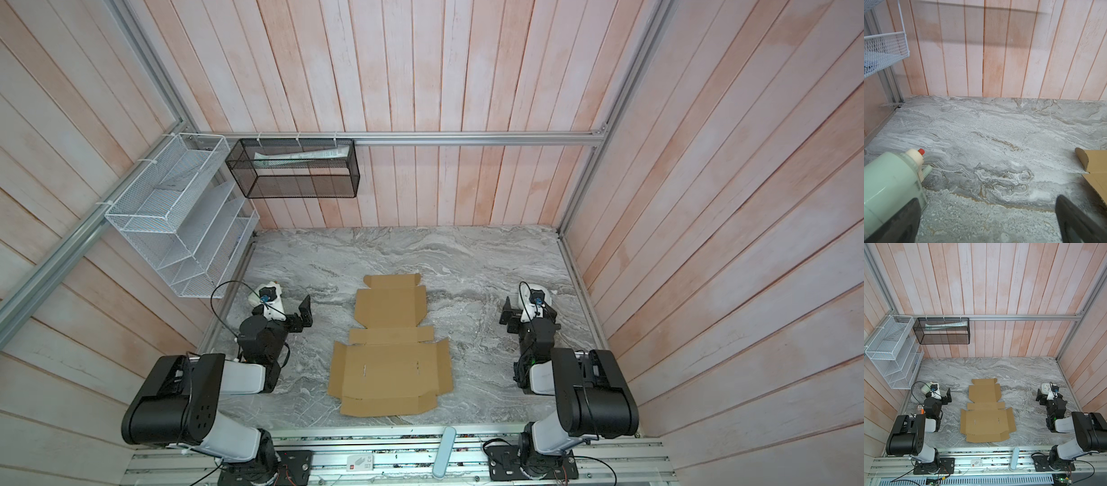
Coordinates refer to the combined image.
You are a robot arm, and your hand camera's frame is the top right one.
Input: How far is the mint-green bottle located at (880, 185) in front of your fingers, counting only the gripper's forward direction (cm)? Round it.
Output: 3 centimeters
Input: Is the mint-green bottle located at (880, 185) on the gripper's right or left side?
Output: left
